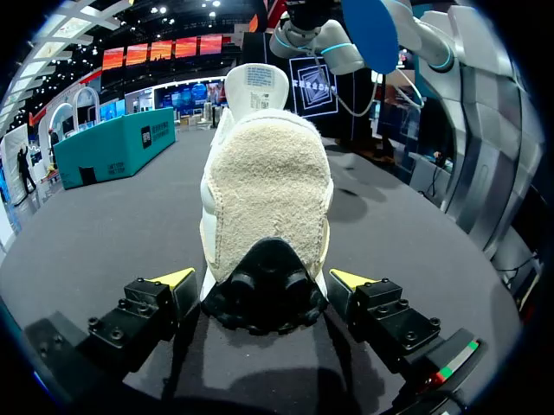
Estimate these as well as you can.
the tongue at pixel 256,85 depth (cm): 16
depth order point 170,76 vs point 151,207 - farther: point 170,76
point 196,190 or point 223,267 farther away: point 196,190
